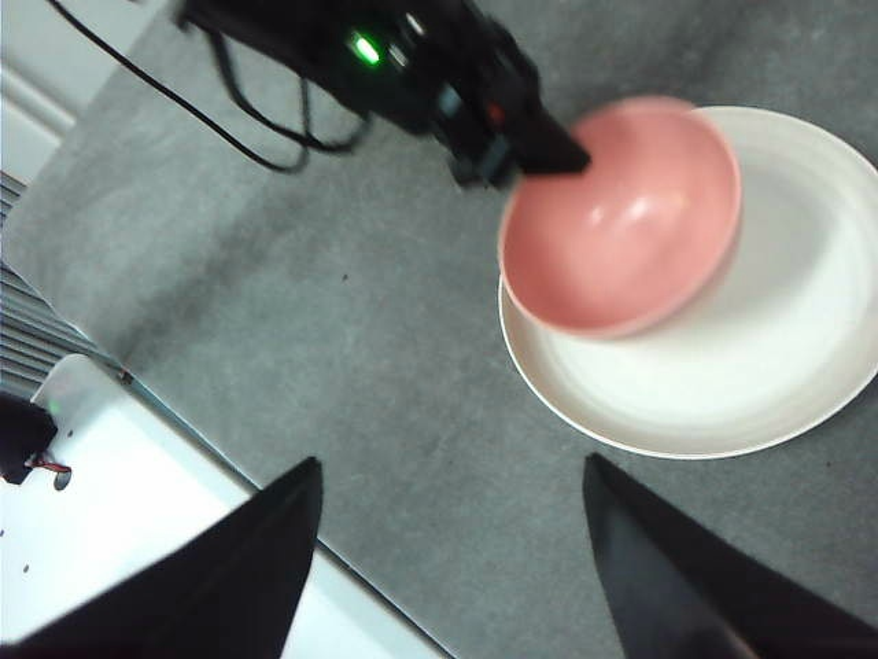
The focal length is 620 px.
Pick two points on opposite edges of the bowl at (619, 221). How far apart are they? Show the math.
Physical span ≈ 12.1 cm
Edges: (532, 315), (716, 128)
Apparent span = √((716 − 532)² + (315 − 128)²) = 262 px
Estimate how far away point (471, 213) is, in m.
0.431
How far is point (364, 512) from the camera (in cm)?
37.6
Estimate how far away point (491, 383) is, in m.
0.374
